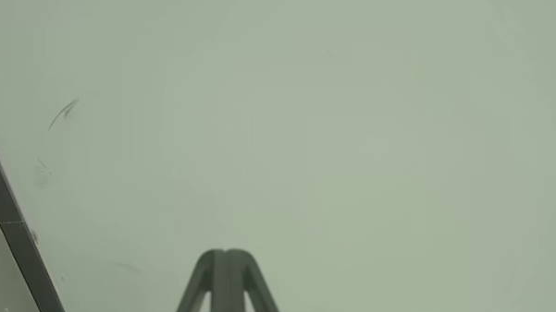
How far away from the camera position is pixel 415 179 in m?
0.612

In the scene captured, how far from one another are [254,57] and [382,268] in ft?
1.161

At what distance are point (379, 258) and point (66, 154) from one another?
0.488 metres

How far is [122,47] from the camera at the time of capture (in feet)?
1.895

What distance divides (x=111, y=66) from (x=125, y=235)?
10.43 inches

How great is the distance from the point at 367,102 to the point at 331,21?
105 millimetres

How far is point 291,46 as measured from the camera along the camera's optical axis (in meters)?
0.563

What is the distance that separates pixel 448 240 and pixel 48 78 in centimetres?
59.4

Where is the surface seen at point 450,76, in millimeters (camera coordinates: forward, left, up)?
(561, -200, 90)

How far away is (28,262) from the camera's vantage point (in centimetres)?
72.6

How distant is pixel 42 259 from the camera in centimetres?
72.4

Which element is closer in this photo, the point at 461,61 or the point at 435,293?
the point at 461,61

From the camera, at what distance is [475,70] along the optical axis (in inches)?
21.88

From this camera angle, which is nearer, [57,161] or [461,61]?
[461,61]

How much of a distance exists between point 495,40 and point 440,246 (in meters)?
0.276

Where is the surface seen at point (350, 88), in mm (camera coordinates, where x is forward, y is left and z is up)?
(576, -88, 80)

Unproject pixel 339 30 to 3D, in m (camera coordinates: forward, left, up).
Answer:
(0.554, -0.070, 0.142)

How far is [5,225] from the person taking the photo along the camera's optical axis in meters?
0.694

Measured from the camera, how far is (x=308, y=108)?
1.934 feet

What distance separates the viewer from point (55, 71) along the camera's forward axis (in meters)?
0.596
